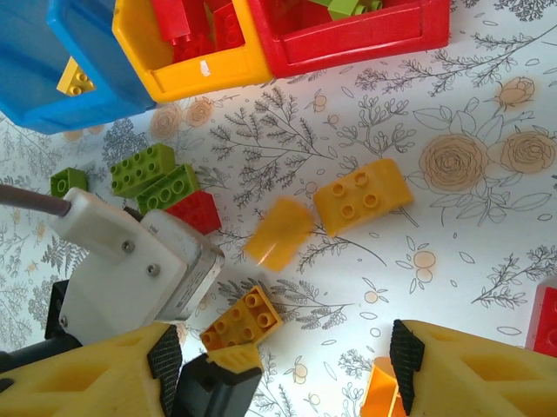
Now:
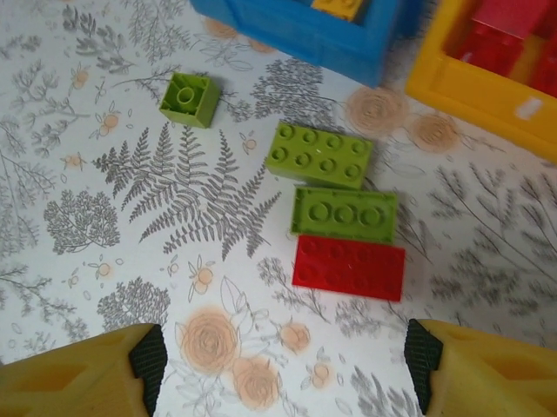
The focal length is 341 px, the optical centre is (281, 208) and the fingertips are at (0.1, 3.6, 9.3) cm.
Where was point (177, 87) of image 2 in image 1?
[55, 183]
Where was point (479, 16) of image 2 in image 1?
[166, 36]
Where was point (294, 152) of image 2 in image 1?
[124, 177]
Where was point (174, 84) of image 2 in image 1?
[53, 183]
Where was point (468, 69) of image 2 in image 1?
[167, 69]
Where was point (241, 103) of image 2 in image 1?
[99, 169]
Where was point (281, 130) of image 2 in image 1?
[112, 171]
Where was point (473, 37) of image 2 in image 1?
[177, 47]
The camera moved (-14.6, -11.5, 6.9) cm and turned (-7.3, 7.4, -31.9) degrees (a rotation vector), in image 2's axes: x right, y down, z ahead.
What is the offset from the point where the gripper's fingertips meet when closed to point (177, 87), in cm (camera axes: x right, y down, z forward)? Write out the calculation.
In image 1: (55, 183)
Lens distortion: small
Corrected for the turn = (55, 183) rotated by (7.3, -7.4, 31.9) degrees = (45, -10)
Shift in x = 45 - 177 = -132 px
Pixels from centre = 45 - 281 = -236 px
Depth = (focal length * move right - pixels from centre * move ahead) / shift = (341 * (-14.6) - (-236) * 6.9) / (-132) = (-4978.6 - (-1628.4)) / (-132) = -3350.2 / (-132) = 25.4 cm
Right of the camera = (x - centre x) * depth / focal length = (177 - 281) * 25.4 / 341 = -7.7 cm
Down from the camera = (y - centre y) * depth / focal length = (87 - 208) * 25.4 / 341 = -9.0 cm
Offset = (right, down, depth) - fingertips = (-7.7, -9.0, 25.4) - (0.1, 3.6, 9.3) = (-7.8, -12.6, 16.1) cm
If I closed now, would that point be between the fingertips? no
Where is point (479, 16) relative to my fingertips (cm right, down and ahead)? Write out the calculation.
In image 1: (166, 36)
Lens distortion: small
Corrected for the turn = (166, 36) rotated by (7.3, -7.4, 31.9) degrees = (242, -82)
Shift in x = 242 - 479 = -237 px
Pixels from centre = 242 - 281 = -39 px
Depth = (focal length * move right - pixels from centre * move ahead) / shift = (341 * (-14.6) - (-39) * 6.9) / (-237) = (-4978.6 - (-269.1)) / (-237) = -4709.5 / (-237) = 19.9 cm
Right of the camera: about 11.8 cm
Down from the camera: about -11.4 cm
Offset = (right, down, depth) - fingertips = (11.8, -11.4, 19.9) - (0.1, 3.6, 9.3) = (11.7, -15.0, 10.6) cm
If I closed now, would that point be between the fingertips? no
